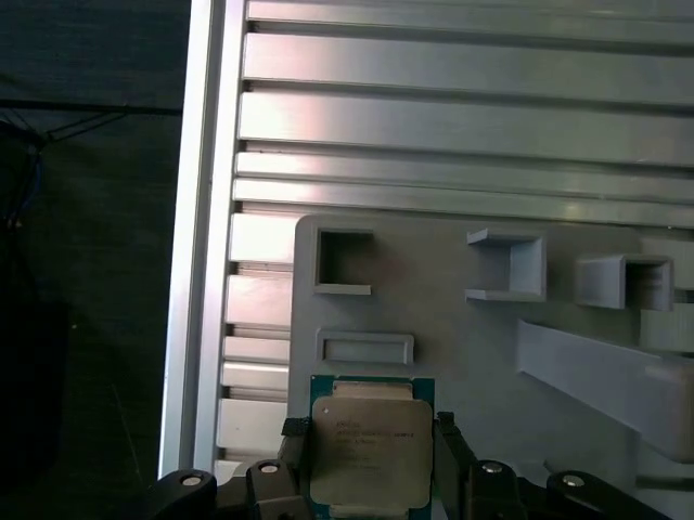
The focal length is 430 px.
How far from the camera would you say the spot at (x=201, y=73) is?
28.0 cm
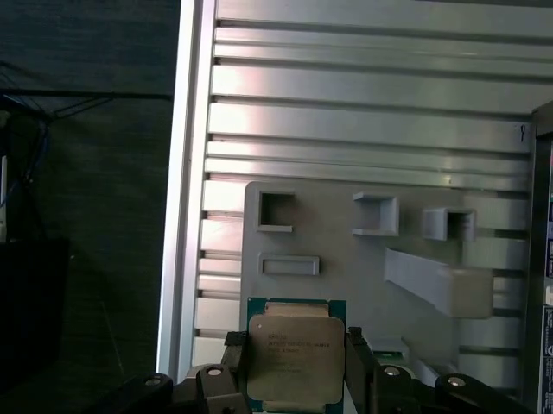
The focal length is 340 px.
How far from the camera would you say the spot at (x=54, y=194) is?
122.1 cm
